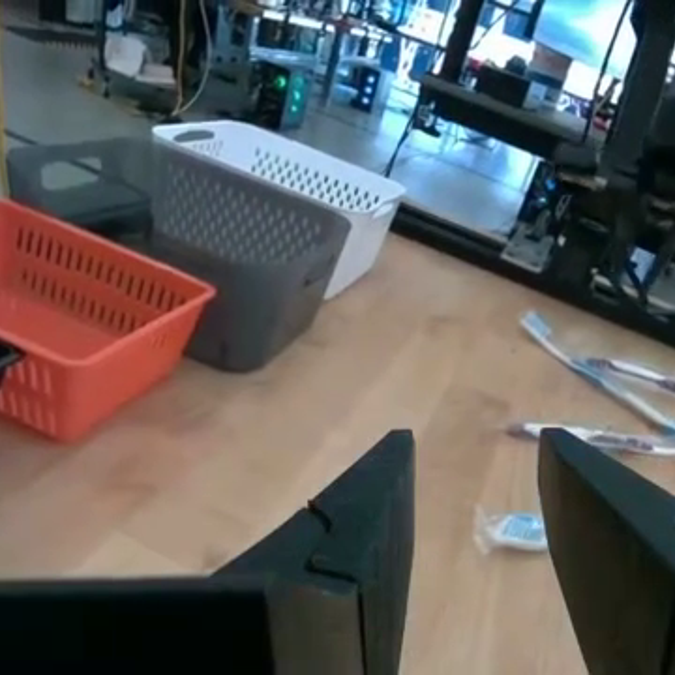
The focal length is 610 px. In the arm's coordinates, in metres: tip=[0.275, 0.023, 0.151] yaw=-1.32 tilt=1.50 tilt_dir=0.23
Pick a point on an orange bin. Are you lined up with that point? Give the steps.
Orange bin: pixel (81, 300)
Where the gripper would land, going straight down: below the picture
Error right in the picture ≈ -0.185 m
Error up in the picture ≈ 0.251 m
Picture right, in the arm's axes = (cos(yaw), sin(yaw)) = (cos(-1.32), sin(-1.32)) = (0.248, -0.969)
Picture up, in the arm's axes = (-sin(yaw), cos(yaw)) = (0.969, 0.248)
Move = error right × picture right + error up × picture up = -0.185 × (0.248, -0.969) + 0.251 × (0.969, 0.248) = (0.197, 0.242) m
New position = tip + move = (0.275, 0.023) + (0.197, 0.242) = (0.472, 0.265) m
Distance to move = √(0.197² + 0.242²) = 0.312 m
Lined up (within 0.02 m)? 0.312 ≥ 0.02, so no
